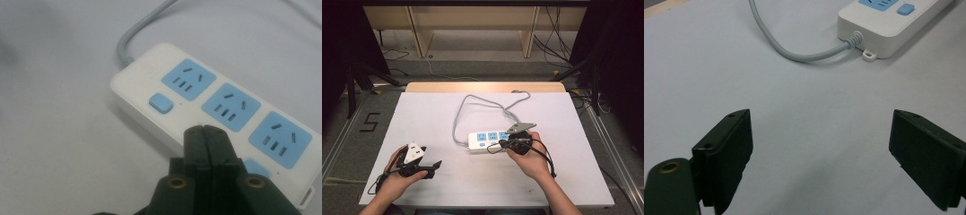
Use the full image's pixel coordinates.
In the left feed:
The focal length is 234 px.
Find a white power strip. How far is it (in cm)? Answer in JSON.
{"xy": [217, 115], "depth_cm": 17.3}
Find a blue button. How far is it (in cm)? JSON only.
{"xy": [161, 102], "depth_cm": 17.8}
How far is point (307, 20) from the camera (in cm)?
27.1
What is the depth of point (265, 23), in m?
0.270
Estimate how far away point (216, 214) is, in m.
0.079
